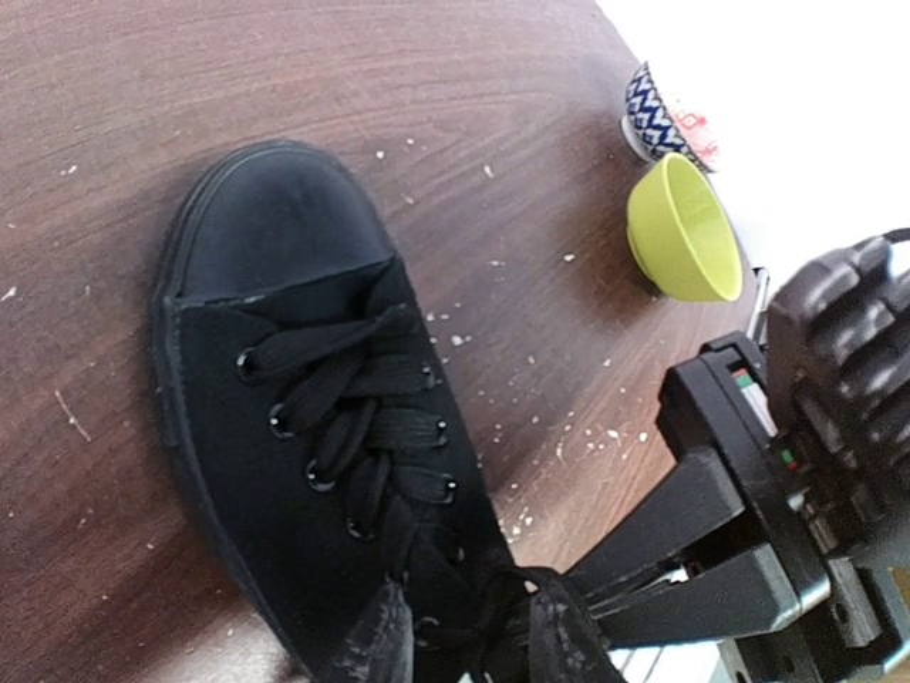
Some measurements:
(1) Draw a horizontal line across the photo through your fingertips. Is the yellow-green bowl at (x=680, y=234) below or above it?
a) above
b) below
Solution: a) above
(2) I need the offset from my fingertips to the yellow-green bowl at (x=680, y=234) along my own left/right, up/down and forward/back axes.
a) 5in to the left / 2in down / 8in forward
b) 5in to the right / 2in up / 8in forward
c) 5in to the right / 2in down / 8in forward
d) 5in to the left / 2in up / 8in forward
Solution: b) 5in to the right / 2in up / 8in forward
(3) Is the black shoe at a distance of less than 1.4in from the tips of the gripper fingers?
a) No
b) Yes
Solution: a) No
